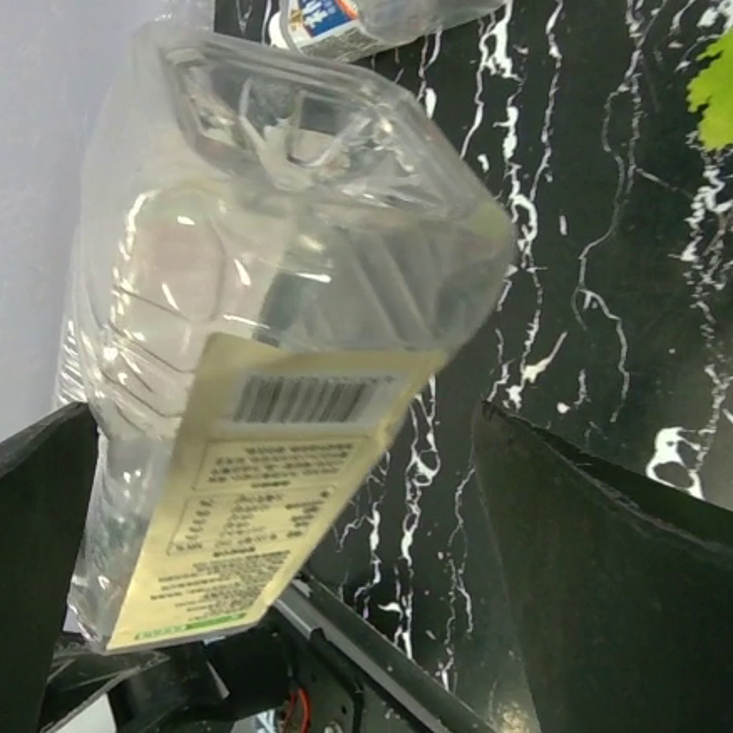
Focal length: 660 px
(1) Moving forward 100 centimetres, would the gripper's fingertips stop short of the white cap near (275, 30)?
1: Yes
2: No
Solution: 2: No
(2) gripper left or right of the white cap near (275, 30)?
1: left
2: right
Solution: 2: right
